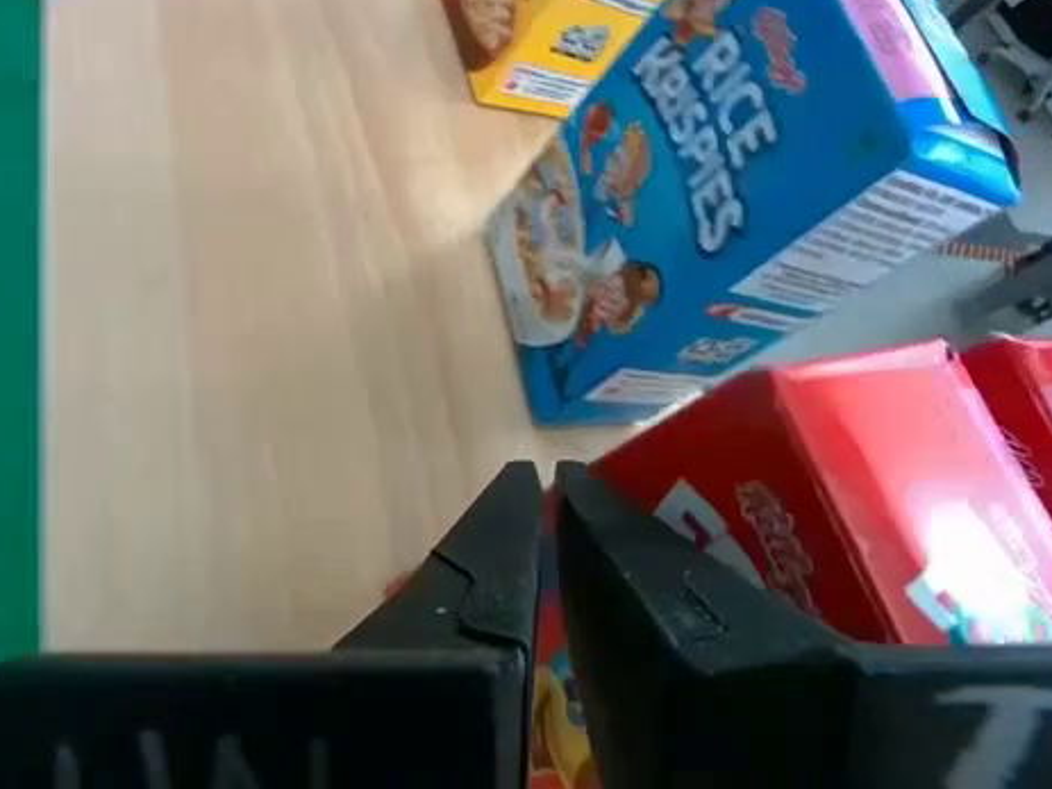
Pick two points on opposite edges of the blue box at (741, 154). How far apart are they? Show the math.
Actual size ≈ 12.5 cm
Edges: (505, 296), (951, 28)
Apparent size = √((951 - 505)² + (296 - 28)²) = 520 px
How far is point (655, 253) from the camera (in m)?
0.172
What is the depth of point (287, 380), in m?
0.185
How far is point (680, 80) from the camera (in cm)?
16.7
